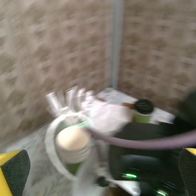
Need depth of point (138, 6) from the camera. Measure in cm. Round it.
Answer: Approximately 73 centimetres
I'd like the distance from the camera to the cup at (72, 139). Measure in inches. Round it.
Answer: Approximately 18 inches
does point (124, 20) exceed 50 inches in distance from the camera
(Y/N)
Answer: N
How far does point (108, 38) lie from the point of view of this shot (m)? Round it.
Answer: Approximately 0.88 metres
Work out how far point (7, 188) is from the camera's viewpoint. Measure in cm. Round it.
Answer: Approximately 8 centimetres
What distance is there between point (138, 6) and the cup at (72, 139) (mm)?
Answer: Approximately 660 millimetres
